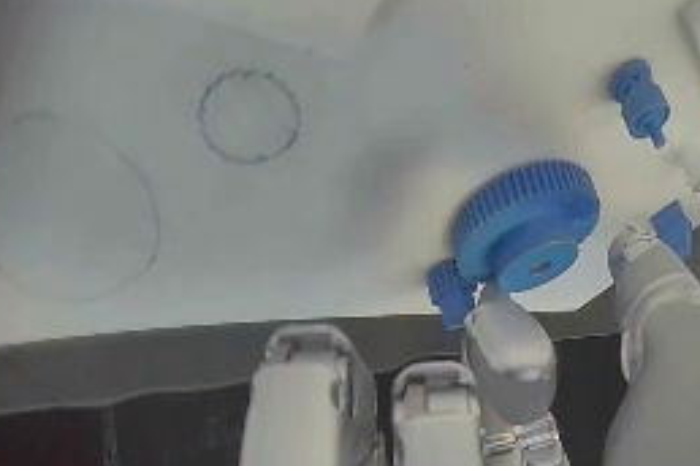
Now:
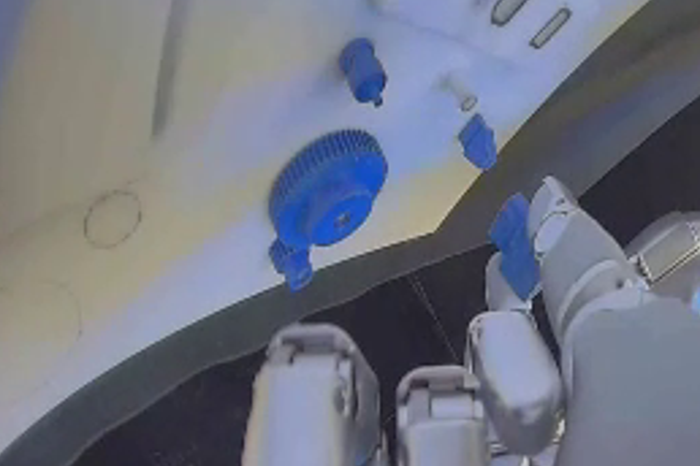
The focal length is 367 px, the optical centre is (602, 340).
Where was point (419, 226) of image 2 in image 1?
[568, 299]
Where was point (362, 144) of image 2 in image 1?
[583, 187]
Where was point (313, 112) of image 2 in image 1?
[554, 127]
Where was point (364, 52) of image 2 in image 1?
[648, 79]
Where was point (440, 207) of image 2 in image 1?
[595, 286]
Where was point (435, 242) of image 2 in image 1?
[570, 320]
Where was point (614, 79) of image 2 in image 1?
out of view
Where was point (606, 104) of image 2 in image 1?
out of view
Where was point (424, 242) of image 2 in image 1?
[562, 317]
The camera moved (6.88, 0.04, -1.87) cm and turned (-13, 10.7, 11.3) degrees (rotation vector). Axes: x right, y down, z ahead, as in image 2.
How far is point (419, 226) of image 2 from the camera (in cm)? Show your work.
Match in image 1: (568, 299)
Lens distortion: too large to triangulate
Estimated depth: about 29.5 cm
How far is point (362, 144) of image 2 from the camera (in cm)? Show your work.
Match in image 1: (583, 187)
Lens distortion: too large to triangulate
Estimated depth: about 13.9 cm
